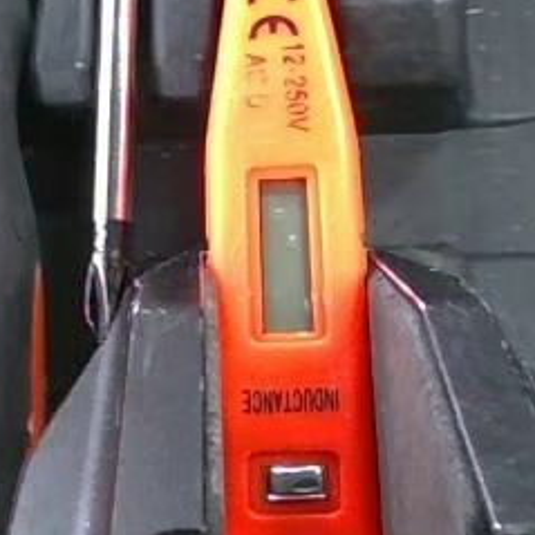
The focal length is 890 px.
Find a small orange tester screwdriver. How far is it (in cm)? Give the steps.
Pixel: (280, 258)
Endpoints: (209, 220), (364, 215)
Size in the image = √((364 − 209)² + (220 − 215)²) = 155 px
True size ≈ 1.6 cm
Depth = focal length × true size ÷ size in the image = 890 × 1.6 ÷ 155 = 9.2 cm
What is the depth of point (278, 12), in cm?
9.9
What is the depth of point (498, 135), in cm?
12.0
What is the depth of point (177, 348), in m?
0.077
